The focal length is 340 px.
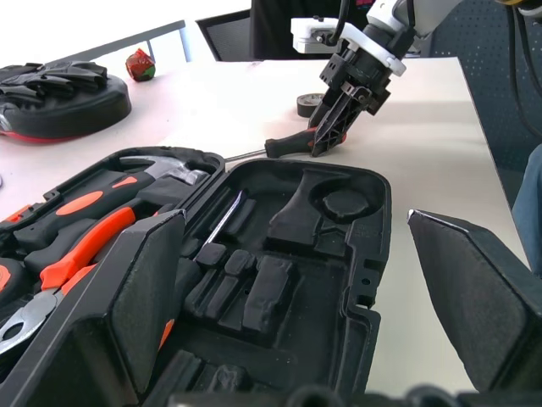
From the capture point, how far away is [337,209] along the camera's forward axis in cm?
25.8

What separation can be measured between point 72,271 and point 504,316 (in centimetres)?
23.5

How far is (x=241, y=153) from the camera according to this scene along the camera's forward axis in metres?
0.389

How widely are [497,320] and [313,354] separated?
0.404 ft

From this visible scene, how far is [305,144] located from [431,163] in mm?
126

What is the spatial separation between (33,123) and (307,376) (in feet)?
1.633

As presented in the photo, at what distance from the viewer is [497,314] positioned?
64 mm

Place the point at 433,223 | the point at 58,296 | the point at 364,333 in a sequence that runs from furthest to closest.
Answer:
the point at 58,296
the point at 364,333
the point at 433,223

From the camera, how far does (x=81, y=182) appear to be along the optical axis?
321 millimetres

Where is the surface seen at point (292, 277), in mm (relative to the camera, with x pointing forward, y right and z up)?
(206, 14, -45)

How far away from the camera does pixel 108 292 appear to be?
0.061 metres

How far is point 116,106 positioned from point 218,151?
0.761 ft

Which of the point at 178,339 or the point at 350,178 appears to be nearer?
the point at 178,339

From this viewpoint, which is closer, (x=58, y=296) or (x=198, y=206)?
(x=58, y=296)

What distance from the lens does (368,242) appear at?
21.3 cm

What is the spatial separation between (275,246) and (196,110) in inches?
14.59

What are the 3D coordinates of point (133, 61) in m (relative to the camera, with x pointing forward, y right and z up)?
(0.684, -0.283, 0.299)

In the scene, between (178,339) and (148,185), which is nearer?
(178,339)

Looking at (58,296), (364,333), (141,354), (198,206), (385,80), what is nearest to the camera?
(141,354)

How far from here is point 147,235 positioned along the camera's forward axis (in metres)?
0.077

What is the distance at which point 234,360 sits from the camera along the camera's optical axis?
0.577 feet

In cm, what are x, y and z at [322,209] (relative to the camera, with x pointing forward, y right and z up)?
(26.4, 4.1, -0.3)

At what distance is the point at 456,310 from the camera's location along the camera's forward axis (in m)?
0.077
